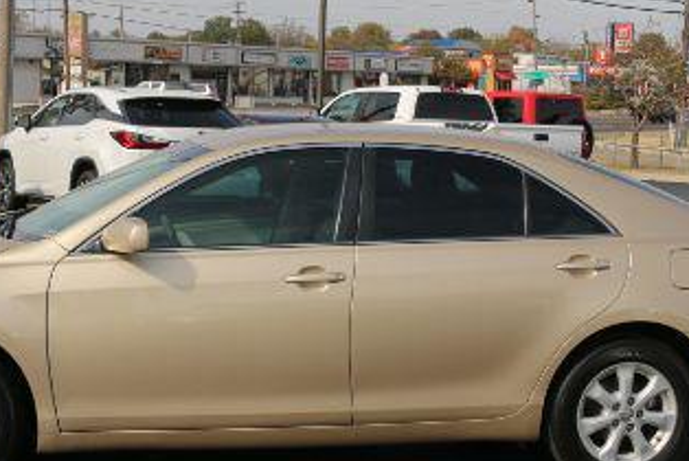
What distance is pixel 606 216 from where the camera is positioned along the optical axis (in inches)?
196

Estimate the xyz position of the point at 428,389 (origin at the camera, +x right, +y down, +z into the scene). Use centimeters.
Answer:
(34, 64, 471)

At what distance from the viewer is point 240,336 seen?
14.8 feet

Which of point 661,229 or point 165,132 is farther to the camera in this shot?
point 165,132

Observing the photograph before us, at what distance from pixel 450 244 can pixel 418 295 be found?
278mm

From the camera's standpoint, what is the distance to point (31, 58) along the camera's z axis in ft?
256

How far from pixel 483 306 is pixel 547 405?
1.75ft

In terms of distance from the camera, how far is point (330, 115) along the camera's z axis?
19.3 meters

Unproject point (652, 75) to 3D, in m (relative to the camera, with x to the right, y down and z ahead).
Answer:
(9.36, -4.73, 35.47)

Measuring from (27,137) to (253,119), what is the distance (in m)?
6.00

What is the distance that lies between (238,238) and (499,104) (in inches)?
736

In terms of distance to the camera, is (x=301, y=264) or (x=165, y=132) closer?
(x=301, y=264)

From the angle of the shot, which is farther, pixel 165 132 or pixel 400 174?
pixel 165 132

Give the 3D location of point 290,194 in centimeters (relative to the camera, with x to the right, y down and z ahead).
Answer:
(-22, -15, 474)

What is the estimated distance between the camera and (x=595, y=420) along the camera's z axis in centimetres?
489

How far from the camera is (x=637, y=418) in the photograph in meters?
4.91

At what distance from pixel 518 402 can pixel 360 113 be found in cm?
1423

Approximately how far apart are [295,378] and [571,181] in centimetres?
148

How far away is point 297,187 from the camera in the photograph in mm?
4751

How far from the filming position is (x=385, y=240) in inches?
185

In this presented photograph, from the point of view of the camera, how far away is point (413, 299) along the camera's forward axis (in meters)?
4.63
